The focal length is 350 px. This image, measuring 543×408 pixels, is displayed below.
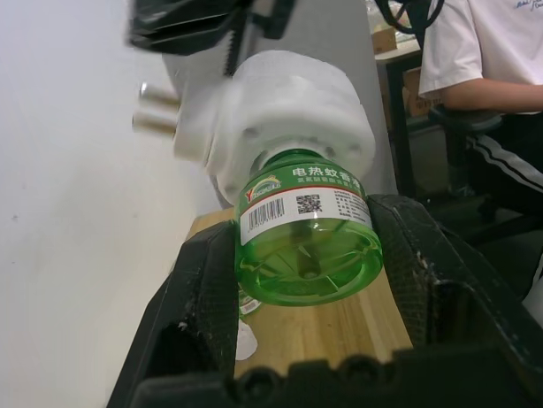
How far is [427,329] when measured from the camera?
0.067 meters

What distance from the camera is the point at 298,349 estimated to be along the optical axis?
31.3cm

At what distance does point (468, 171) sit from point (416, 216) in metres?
1.009

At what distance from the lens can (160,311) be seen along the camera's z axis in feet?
0.214

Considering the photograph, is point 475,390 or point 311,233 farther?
point 311,233

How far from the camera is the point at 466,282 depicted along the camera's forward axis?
62 millimetres

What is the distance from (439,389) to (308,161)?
0.212ft

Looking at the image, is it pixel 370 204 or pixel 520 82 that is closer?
pixel 370 204

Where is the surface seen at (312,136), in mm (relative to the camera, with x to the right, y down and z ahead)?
(13, -21, 112)

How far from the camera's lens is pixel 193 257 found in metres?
0.078

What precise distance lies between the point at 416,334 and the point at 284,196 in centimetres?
4.4

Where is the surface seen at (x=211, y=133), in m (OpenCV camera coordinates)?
(-0.021, -0.026, 0.127)

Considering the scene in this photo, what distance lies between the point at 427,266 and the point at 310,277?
1.56 inches

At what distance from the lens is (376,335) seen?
0.304m

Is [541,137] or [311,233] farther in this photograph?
[541,137]

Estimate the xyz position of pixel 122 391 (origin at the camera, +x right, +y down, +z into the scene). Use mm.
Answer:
(-28, 35, 66)

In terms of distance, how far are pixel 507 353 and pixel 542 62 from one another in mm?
1025

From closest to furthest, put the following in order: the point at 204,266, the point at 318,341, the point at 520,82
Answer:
the point at 204,266, the point at 318,341, the point at 520,82

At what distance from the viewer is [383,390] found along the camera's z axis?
0.053 meters

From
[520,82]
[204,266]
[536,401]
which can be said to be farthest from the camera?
[520,82]

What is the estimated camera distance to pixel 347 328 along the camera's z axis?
31.8 cm

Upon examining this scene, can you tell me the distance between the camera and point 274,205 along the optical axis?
0.092m

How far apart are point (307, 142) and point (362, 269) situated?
43 mm
